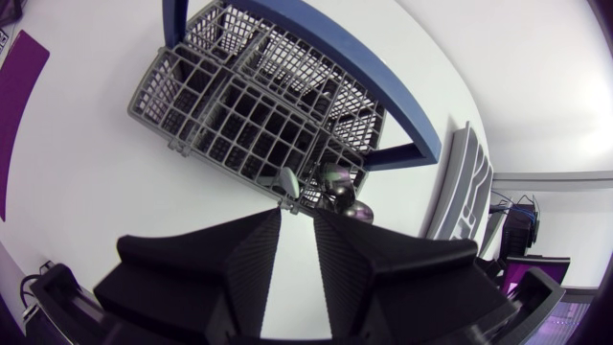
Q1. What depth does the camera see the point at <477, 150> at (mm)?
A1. 460 millimetres.

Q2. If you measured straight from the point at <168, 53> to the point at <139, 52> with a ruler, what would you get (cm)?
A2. 16.4 centimetres.

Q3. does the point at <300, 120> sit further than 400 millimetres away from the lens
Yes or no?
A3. No.

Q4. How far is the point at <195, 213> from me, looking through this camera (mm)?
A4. 254 millimetres.

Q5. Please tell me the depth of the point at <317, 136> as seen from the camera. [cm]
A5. 19.2 centimetres.

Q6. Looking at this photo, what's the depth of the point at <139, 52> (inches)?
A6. 8.9 inches.

